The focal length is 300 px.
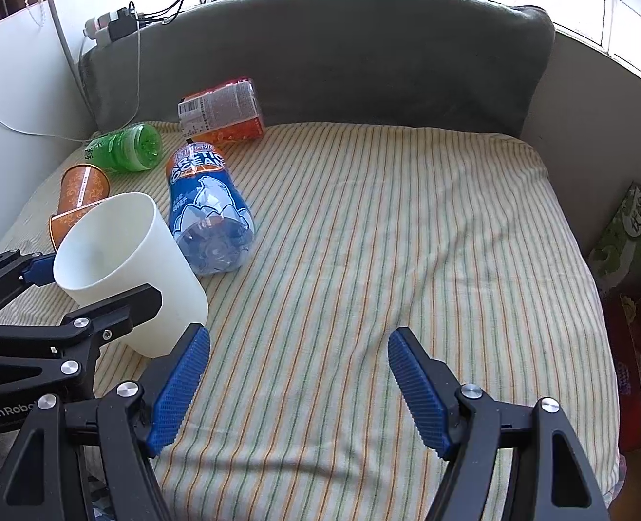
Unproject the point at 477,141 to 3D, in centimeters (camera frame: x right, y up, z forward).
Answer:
(19.8, 14.5, 31.7)

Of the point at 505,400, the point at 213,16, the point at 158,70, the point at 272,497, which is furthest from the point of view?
the point at 158,70

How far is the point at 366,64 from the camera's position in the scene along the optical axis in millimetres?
339

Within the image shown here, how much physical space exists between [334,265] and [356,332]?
58 mm

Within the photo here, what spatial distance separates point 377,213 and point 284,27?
295mm

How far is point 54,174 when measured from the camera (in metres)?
0.40

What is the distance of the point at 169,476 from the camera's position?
0.13 meters

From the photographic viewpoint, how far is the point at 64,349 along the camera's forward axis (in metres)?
0.08

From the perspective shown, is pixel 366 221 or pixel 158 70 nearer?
pixel 366 221

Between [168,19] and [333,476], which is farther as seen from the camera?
[168,19]

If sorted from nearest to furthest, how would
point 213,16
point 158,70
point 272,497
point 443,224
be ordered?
point 272,497 → point 443,224 → point 213,16 → point 158,70

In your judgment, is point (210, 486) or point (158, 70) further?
point (158, 70)

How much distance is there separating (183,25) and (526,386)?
583mm

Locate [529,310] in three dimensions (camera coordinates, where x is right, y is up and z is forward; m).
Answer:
(0.159, -0.038, 0.185)

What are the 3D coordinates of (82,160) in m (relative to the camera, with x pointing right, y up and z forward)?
(-0.448, 0.190, 0.413)

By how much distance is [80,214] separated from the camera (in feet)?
0.68

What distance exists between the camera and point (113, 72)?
1.273 feet

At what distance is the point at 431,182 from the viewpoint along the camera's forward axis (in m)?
0.28

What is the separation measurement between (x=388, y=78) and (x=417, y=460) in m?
0.42

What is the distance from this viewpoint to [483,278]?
0.685 ft

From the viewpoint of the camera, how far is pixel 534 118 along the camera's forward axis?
0.33m

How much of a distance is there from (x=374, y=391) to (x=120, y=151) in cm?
39.2

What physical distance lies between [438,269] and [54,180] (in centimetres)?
63.4
